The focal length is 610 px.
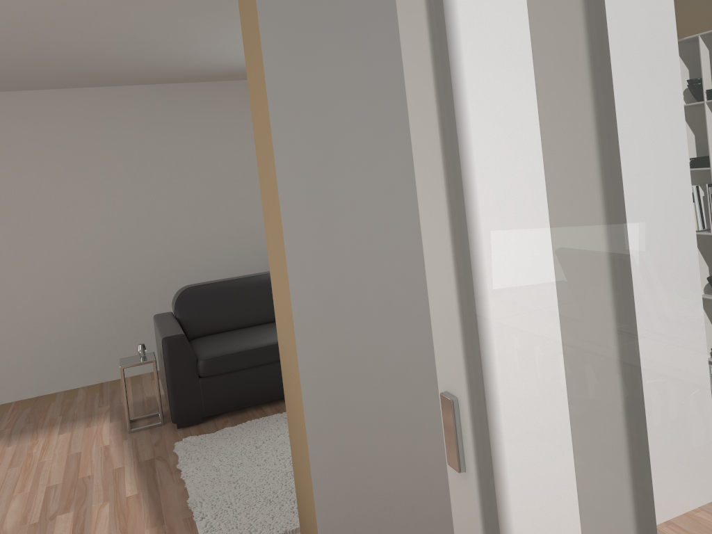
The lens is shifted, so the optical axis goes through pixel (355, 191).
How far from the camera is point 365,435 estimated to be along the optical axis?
208 centimetres

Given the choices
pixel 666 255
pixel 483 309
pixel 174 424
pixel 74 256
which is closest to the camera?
pixel 666 255

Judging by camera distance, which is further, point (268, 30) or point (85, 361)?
point (85, 361)

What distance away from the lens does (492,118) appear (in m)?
1.06

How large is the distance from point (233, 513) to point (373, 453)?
4.22 ft

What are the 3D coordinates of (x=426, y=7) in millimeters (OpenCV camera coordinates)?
(138, -358, 1194)

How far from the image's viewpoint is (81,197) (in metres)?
5.41

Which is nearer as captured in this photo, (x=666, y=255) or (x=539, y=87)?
(x=666, y=255)

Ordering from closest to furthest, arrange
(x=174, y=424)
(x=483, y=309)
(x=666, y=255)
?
(x=666, y=255) → (x=483, y=309) → (x=174, y=424)

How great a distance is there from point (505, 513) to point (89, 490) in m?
3.08

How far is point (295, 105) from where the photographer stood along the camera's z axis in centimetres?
200

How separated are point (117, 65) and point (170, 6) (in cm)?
156

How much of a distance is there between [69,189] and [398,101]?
420 centimetres

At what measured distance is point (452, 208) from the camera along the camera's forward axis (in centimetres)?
121

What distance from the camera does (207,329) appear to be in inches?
187

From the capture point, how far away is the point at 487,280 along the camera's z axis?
114 centimetres

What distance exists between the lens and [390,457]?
211 cm

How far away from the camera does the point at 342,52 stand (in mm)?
2068

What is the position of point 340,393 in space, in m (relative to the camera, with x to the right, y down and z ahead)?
(-0.05, 0.68, 2.05)

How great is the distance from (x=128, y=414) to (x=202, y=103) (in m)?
2.86

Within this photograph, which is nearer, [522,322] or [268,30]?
[522,322]

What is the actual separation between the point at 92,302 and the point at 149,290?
481 mm

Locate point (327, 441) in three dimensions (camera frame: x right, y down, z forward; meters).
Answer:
(-0.09, 0.83, 2.03)
